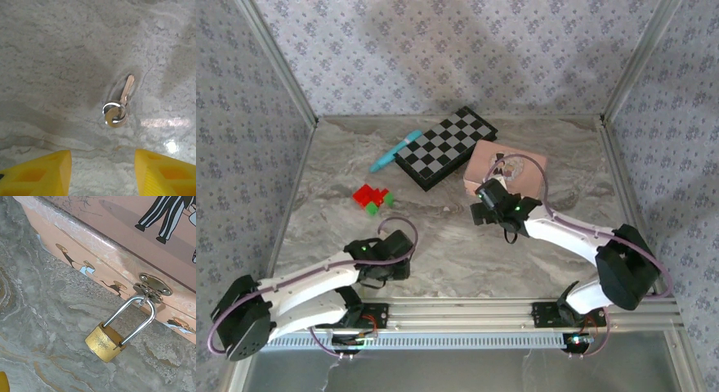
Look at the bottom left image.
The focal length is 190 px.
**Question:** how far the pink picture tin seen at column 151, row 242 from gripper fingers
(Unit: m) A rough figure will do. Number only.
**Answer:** 0.08

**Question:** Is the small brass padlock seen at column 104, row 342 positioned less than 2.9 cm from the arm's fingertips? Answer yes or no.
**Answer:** No

